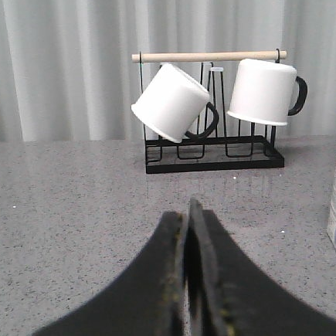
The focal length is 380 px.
- Of the spot at pixel [130, 119] and the spot at pixel [132, 209], which one is farther from the camera?
- That would be the spot at pixel [130, 119].
- So how much further back is the spot at pixel [214, 74] than the spot at pixel [60, 260], then? In millimeters, please.
- Estimated 264 mm.
- Work out how far the spot at pixel [25, 15] is from the camera's viewpoint. In millimeters, please.
- Depth: 689 mm.
- Length of the straight line joining the spot at pixel [130, 119] and the spot at pixel [25, 15]? In millimeters, please.
- roughly 268 mm
- Can you tell if the spot at pixel [31, 262] is more than 200 mm away from the camera? Answer yes or no.
- yes
- At what distance from the camera does the spot at pixel [56, 144] appear? In millimeters, please.
- Roughly 764 mm.
- The spot at pixel [31, 262] is how far from the spot at pixel [60, 260]? In millimeters, please.
- 29 mm
